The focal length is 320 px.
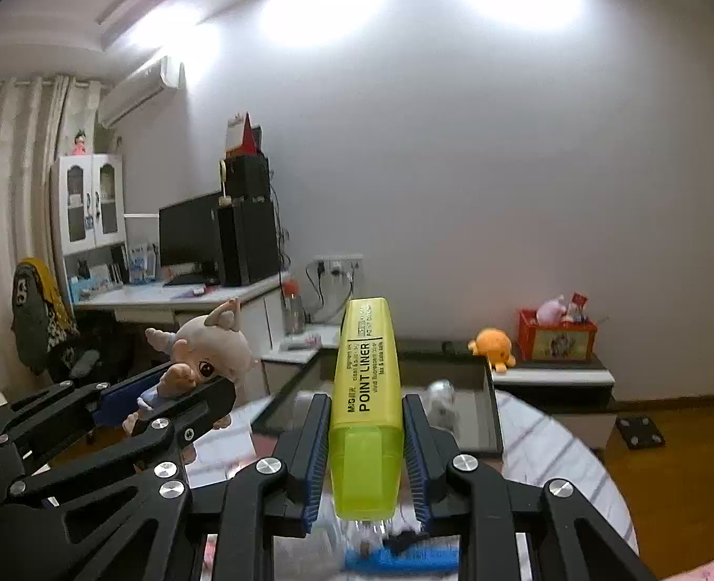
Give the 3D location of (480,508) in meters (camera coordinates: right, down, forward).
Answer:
(0.027, 0.047, 0.055)

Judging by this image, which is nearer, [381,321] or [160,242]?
[381,321]

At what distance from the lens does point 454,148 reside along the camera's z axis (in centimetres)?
126.2

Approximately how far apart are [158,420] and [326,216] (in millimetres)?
1452

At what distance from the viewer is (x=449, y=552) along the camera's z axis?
193 millimetres

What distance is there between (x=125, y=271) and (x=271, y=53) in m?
1.781

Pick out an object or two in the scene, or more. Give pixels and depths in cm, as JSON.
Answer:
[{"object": "figurine", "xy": [202, 352], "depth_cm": 13.4}, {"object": "nightstand", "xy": [554, 379], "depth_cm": 99.1}, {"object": "yellow highlighter", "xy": [368, 379], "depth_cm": 11.2}, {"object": "striped bed cover", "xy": [544, 437], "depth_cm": 32.9}]

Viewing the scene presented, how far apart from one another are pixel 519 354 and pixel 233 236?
128.8cm

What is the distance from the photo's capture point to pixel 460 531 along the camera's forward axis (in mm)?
59

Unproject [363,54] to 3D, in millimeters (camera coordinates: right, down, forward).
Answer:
(22, -1137, 1259)

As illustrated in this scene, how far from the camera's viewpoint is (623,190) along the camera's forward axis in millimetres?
1058

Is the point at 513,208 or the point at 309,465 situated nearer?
the point at 309,465

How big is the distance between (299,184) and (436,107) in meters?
0.731

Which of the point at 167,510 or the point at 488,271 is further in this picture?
the point at 488,271

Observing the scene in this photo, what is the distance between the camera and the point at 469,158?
1252mm

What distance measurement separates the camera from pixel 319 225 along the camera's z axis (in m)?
1.512

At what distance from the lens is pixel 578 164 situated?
1108mm

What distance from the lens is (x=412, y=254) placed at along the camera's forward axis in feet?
4.649
